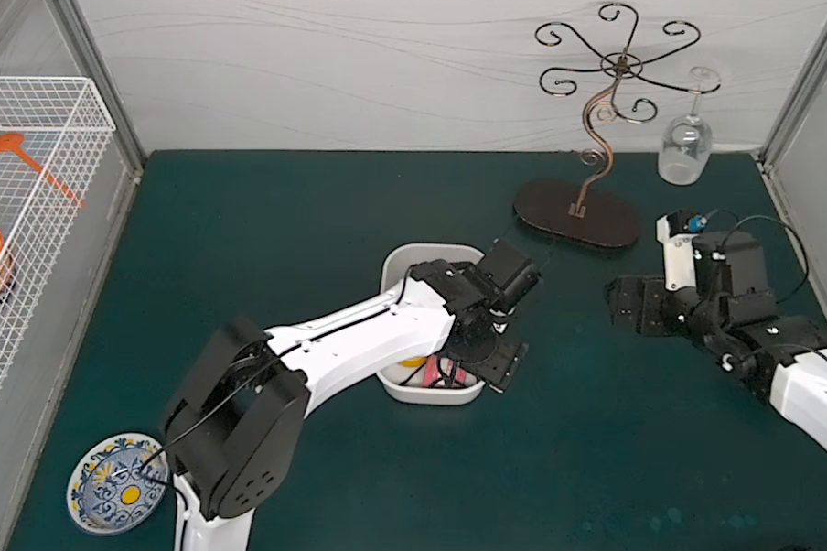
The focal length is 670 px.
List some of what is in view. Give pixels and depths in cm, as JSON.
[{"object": "copper scroll glass stand", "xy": [553, 209], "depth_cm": 113.6}]
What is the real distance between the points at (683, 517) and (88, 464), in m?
0.740
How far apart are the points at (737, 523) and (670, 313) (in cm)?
30.4
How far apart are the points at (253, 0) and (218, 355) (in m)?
0.695
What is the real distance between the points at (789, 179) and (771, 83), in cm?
20.3
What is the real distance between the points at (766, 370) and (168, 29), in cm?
94.0
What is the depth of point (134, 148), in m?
1.210
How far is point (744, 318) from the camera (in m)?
0.648
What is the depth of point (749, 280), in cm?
64.8
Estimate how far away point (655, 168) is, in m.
0.993
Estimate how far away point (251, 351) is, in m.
0.504
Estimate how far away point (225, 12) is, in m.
1.033
